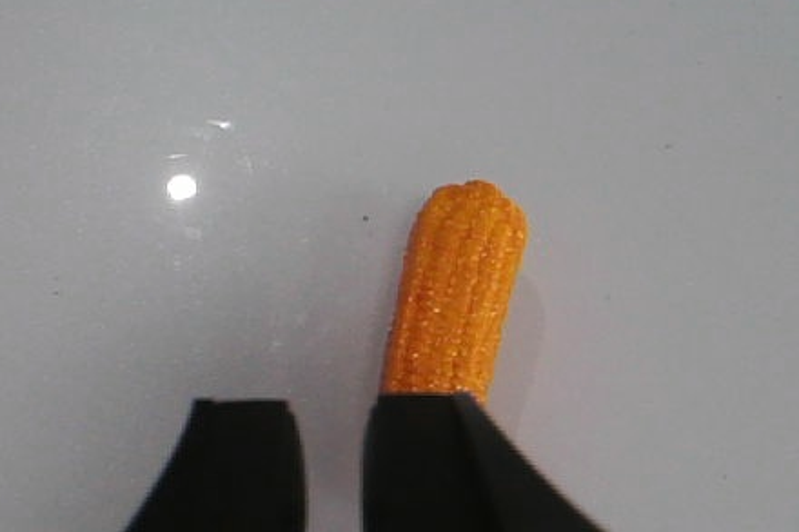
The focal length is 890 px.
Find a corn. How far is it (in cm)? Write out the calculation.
Position in the image: (471, 231)
Opposite edges: (402, 279), (508, 306)
Span in pixels = sqrt((508 - 402)^2 + (306 - 279)^2) = 109 px
True span ≈ 4.2 cm
Distance = focal length * true span / span in pixels = 890 * 4.2 / 109 = 34.3 cm
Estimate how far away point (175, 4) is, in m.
0.468
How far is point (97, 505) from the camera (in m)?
0.349
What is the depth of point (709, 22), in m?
0.447
